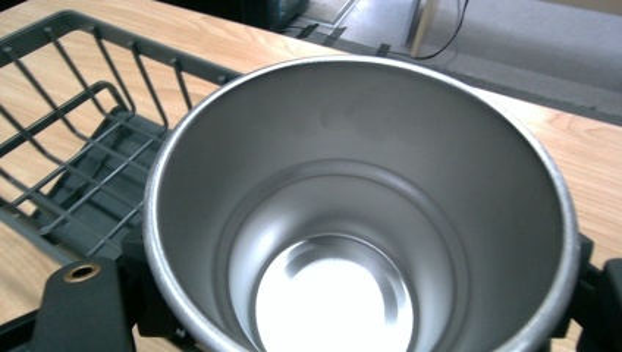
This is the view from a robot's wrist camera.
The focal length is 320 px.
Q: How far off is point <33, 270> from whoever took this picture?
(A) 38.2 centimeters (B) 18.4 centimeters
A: B
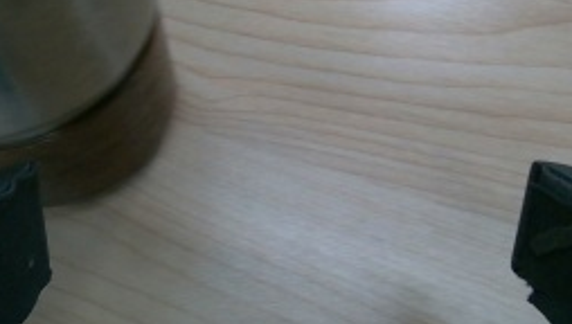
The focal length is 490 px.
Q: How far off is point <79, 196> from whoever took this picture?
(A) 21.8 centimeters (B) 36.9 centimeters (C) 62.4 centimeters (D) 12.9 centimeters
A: D
